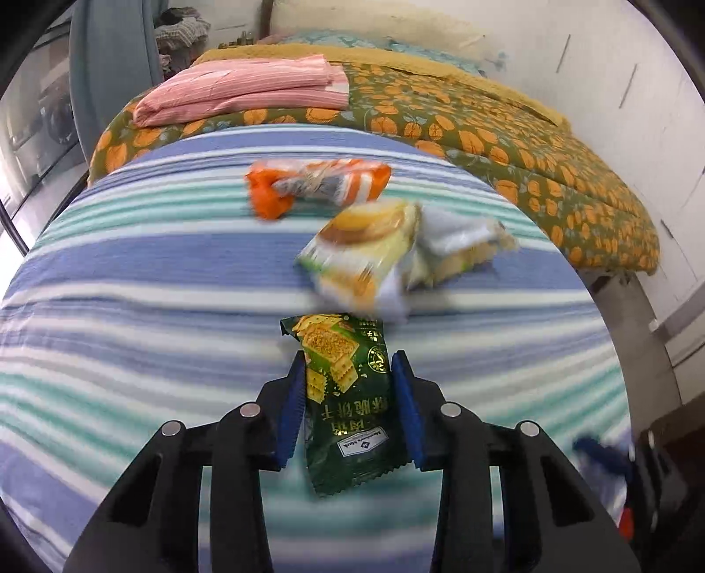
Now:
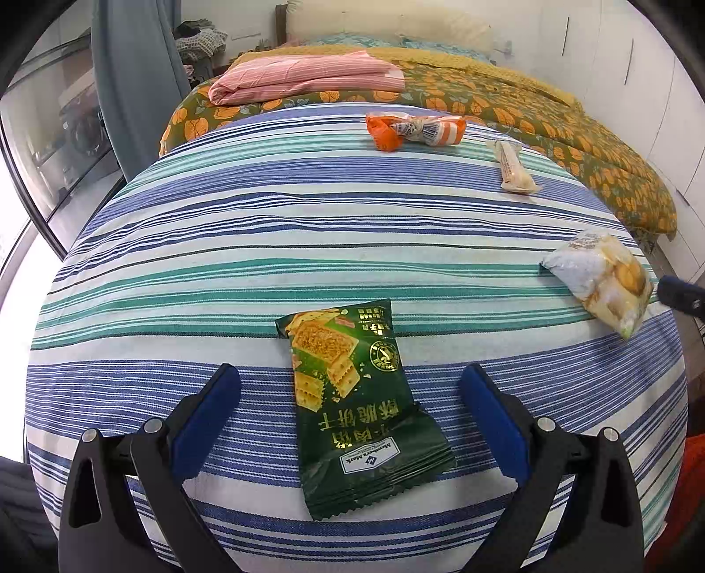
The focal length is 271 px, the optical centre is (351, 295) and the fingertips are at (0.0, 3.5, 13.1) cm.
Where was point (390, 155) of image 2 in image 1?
[269, 229]
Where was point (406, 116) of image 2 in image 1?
[303, 165]
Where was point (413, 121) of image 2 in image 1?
[308, 174]
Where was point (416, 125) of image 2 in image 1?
[311, 180]
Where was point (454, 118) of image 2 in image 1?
[370, 167]
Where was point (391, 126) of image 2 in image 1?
[273, 187]
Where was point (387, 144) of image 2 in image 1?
[267, 212]
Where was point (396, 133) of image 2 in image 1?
[279, 195]
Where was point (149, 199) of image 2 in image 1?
[44, 273]
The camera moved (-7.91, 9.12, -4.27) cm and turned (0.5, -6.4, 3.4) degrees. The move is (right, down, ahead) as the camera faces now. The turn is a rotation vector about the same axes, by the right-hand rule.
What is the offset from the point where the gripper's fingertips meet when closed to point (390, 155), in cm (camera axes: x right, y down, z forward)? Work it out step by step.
In image 1: (269, 229)
Lens distortion: too large to triangulate
Depth by eye ~ 23.4 cm
Right of the camera ~ 3.7 cm
Down from the camera ~ -13.4 cm
Offset = (right, down, depth) - fingertips = (3.7, -13.4, 23.4) - (0.0, 3.5, 13.1) = (3.7, -16.9, 10.3) cm
Between the fingers? no
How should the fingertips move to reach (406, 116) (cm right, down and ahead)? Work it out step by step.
In image 1: (303, 165)
Lens distortion: too large to triangulate
Depth by eye ~ 23.0 cm
Right of the camera ~ 5.6 cm
Down from the camera ~ -18.4 cm
Offset = (right, down, depth) - fingertips = (5.6, -18.4, 23.0) - (0.0, 3.5, 13.1) = (5.6, -21.9, 9.9) cm
Between the fingers? no
